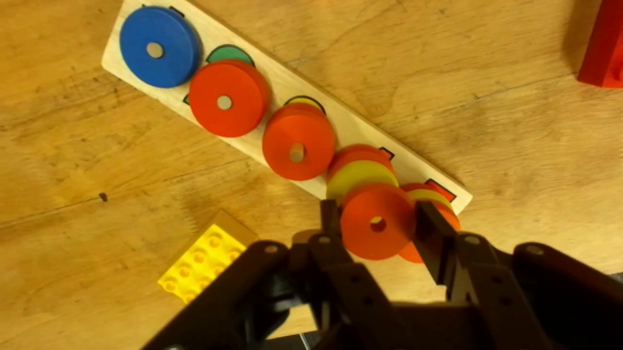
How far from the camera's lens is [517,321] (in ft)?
0.260

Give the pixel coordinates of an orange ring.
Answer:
(377, 240)

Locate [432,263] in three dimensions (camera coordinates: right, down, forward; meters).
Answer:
(0.048, 0.035, 0.145)

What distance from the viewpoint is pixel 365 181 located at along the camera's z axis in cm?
16.9

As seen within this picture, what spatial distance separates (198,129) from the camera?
0.687ft

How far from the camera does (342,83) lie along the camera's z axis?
0.197 meters

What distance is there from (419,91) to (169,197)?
0.166m

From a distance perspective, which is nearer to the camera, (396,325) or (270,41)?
(396,325)

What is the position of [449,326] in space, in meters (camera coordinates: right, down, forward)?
(0.034, 0.037, 0.088)

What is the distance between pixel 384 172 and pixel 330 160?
0.028 m

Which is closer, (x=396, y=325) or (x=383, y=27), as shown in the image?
(x=396, y=325)

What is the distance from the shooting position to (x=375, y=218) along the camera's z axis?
0.524 feet

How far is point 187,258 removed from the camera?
224mm

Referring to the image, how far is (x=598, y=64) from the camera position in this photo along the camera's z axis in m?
0.177

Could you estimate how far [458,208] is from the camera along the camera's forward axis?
216mm

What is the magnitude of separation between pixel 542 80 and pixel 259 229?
187mm

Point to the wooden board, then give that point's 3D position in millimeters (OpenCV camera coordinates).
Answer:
(350,131), at (21, -26, 198)

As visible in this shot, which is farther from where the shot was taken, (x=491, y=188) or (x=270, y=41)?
(x=491, y=188)

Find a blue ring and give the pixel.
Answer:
(170, 63)

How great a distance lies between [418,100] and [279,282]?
0.134 meters
